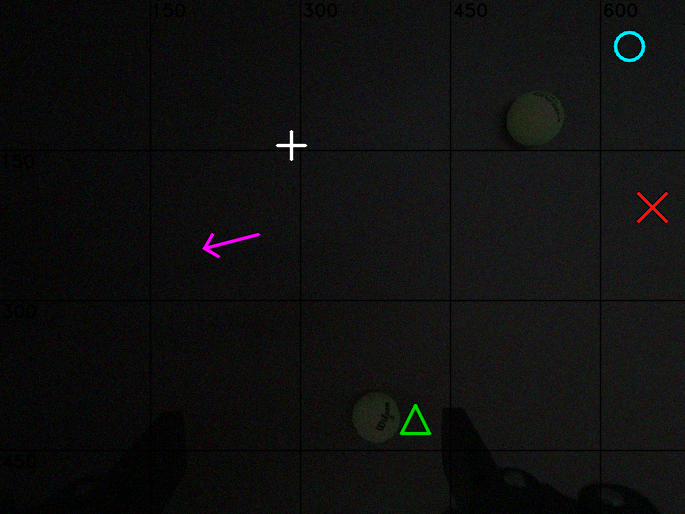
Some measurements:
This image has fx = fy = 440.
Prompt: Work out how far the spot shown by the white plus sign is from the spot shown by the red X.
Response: 0.503 meters

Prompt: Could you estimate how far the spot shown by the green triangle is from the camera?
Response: 0.660 meters

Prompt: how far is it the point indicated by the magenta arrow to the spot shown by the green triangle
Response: 0.402 meters

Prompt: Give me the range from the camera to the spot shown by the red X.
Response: 0.594 meters

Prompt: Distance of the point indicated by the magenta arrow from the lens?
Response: 0.615 meters

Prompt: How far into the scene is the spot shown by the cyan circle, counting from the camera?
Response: 0.556 meters

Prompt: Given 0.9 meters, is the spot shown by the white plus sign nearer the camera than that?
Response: Yes

